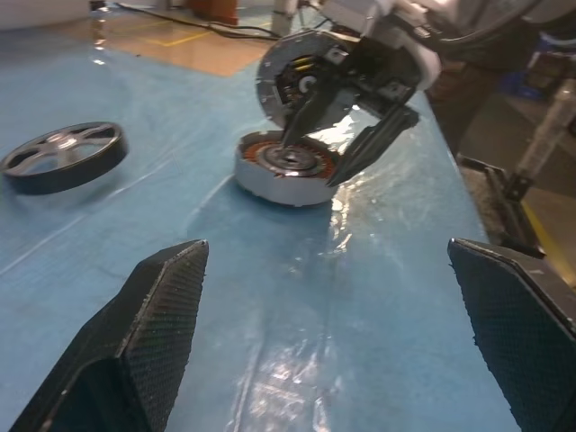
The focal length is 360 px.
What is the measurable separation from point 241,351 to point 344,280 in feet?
0.27

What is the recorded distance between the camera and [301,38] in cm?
25.2

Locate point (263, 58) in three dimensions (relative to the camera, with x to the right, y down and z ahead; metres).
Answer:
(-0.019, -0.124, 0.272)

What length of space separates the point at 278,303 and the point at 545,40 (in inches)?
12.17

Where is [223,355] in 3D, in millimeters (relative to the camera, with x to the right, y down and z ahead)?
(-31, 67, 173)

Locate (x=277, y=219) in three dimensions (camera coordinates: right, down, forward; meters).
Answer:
(-0.008, 0.000, 0.270)

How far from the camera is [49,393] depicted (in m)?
0.05

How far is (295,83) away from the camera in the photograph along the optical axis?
275mm

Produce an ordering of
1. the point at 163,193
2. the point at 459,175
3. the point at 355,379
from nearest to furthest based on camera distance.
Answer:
the point at 355,379 < the point at 163,193 < the point at 459,175

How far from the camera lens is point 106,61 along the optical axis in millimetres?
543

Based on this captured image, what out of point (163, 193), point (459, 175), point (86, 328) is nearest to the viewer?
point (86, 328)

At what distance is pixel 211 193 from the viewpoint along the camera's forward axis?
28.6 cm

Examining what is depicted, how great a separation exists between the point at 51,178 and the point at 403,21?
0.25 meters

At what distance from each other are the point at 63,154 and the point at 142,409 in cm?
24.0

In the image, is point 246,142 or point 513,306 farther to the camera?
point 246,142

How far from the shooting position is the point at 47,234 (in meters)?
0.22

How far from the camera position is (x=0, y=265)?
198 mm

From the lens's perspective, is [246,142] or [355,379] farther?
[246,142]

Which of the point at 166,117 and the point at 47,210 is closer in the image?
the point at 47,210

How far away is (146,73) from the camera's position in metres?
0.52

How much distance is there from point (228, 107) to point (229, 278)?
0.995 ft

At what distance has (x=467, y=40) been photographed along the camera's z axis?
207mm
